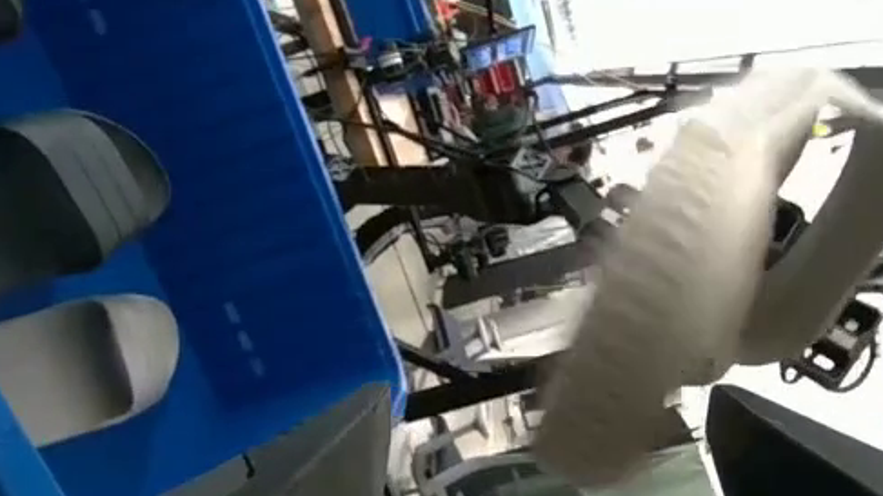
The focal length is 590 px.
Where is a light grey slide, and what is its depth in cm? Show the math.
Position in the image: (80, 358)
Endpoints: (66, 304), (101, 425)
Size in the image = sqrt((101 - 66)**2 + (425 - 304)**2) = 126 px
Physical size ~ 9.2 cm
Depth = focal length * physical size / size in the image = 590 * 9.2 / 126 = 43.1 cm
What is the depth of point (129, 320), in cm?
44.7
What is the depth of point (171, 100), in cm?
53.3
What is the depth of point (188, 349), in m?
0.59
